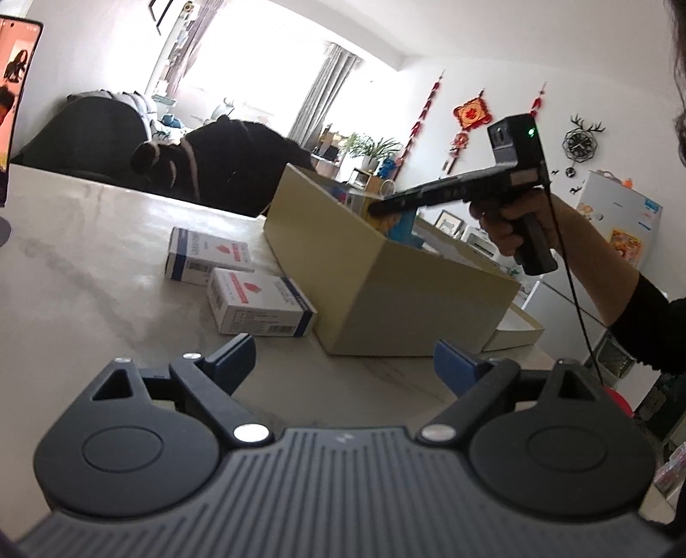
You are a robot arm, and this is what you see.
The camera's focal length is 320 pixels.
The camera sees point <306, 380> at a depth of 23.2 centimetres.
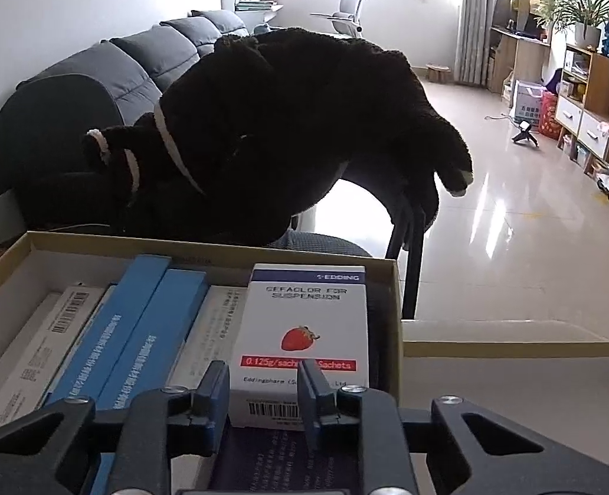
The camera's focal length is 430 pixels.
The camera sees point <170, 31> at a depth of 191.4 centimetres.
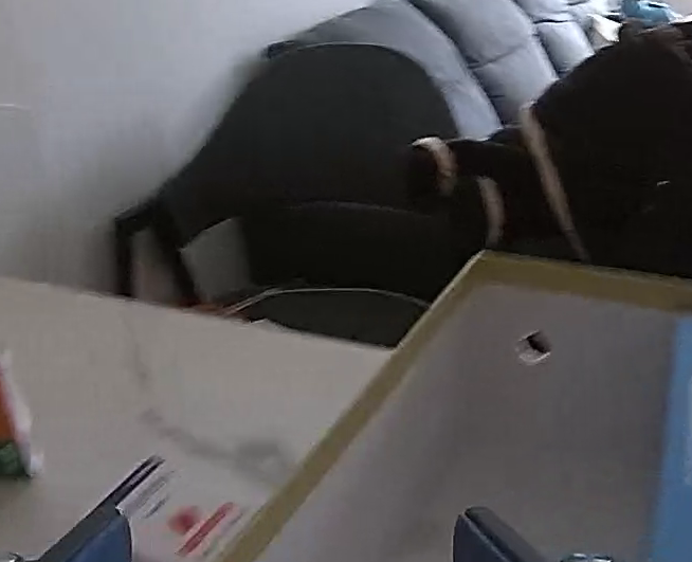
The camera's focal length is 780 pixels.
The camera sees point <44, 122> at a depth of 100.4 centimetres.
